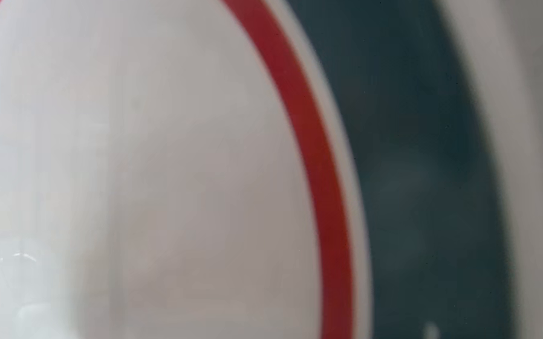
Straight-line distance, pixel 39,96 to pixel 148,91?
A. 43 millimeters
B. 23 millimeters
A.
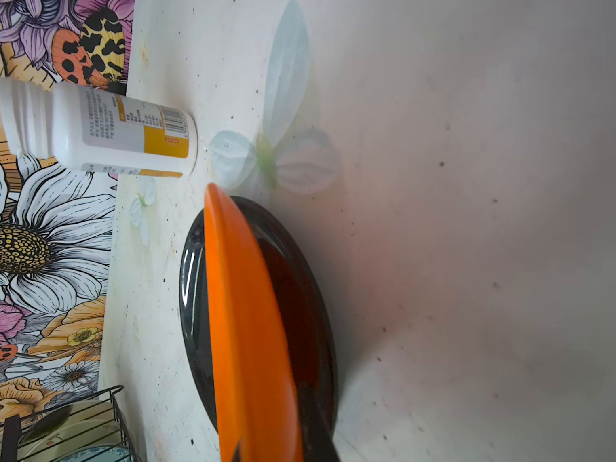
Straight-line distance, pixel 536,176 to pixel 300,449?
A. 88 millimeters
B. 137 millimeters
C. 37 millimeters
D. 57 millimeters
A.
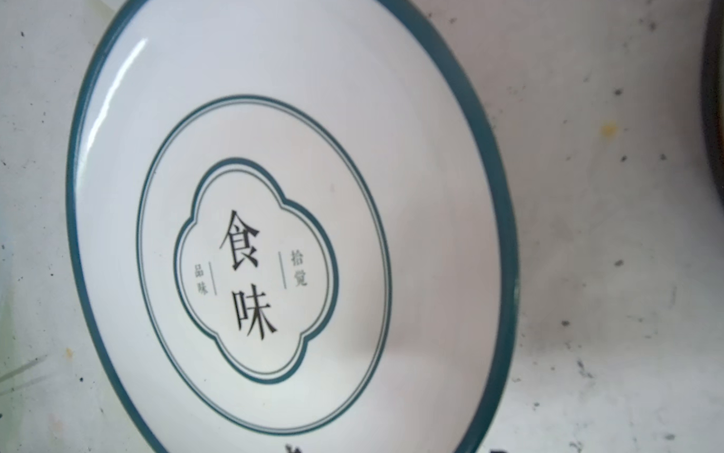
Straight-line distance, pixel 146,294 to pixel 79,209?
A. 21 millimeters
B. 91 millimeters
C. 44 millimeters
C.
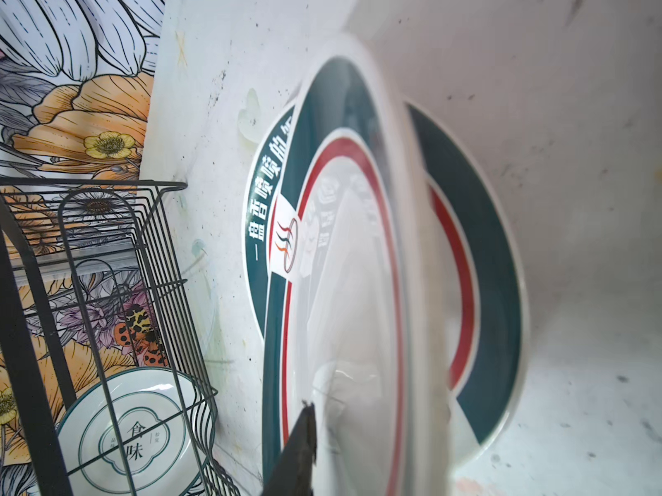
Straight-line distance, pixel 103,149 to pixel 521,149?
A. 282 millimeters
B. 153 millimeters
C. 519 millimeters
C.
